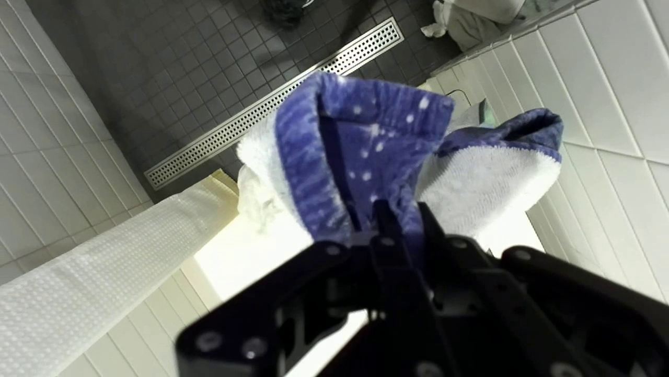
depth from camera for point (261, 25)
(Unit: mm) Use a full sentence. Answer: The z-distance from the camera to point (261, 25) is 1146 mm.
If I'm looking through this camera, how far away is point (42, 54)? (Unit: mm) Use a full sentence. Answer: The depth of point (42, 54) is 1120 mm.
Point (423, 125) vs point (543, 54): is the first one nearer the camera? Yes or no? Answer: yes
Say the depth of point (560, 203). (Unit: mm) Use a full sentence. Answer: In camera coordinates, point (560, 203) has a depth of 604 mm.
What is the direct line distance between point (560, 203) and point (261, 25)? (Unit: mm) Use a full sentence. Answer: A string stretched from point (560, 203) to point (261, 25) would measure 941 mm.
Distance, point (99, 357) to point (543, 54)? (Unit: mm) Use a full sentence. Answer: The segment joining point (99, 357) and point (543, 54) has a length of 960 mm.
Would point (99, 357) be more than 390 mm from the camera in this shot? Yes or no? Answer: yes
